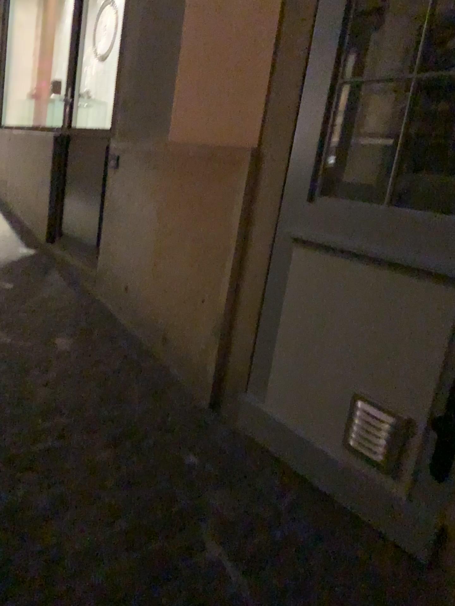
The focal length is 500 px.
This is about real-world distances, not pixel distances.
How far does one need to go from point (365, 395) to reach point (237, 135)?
1134 mm

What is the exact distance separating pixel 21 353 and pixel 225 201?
119 centimetres

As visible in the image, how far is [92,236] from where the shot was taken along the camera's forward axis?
329 centimetres

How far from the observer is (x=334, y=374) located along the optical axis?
1.67 meters

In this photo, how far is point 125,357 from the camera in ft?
8.14

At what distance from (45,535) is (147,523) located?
30 cm

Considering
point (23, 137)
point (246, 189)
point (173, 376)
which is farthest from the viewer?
point (23, 137)

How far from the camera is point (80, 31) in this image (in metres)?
3.55

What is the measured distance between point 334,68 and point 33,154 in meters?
3.02

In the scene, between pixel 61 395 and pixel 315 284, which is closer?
pixel 315 284

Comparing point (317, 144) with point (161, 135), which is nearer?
point (317, 144)

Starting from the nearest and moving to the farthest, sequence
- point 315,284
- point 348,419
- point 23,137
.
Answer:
point 348,419
point 315,284
point 23,137

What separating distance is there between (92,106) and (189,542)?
2.99 metres

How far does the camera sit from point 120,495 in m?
1.63

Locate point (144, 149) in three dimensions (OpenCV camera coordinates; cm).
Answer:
(-43, -77, 263)

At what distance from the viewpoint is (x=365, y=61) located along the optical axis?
167 cm

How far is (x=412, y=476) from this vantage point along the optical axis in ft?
4.76

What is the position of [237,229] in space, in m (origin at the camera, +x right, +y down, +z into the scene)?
(0.04, -0.27, 2.02)

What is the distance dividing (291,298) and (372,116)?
67cm

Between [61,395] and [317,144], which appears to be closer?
[317,144]

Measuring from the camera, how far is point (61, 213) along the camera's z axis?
3.73 m

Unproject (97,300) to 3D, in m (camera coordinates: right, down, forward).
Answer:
(-0.79, 0.03, 3.07)

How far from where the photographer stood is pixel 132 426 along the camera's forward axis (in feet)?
6.50
